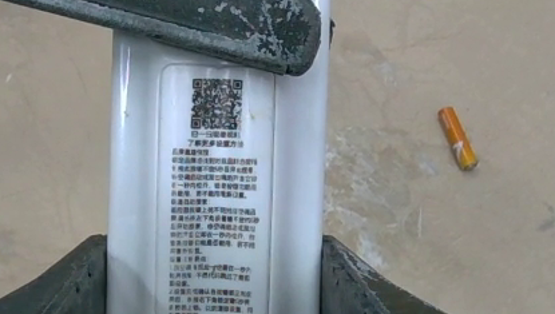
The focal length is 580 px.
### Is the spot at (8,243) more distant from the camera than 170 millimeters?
yes

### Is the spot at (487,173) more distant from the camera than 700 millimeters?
no

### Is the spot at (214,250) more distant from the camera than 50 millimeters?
yes

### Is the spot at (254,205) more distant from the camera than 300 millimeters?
no

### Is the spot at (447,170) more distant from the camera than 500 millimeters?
no

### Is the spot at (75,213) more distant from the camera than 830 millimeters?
no

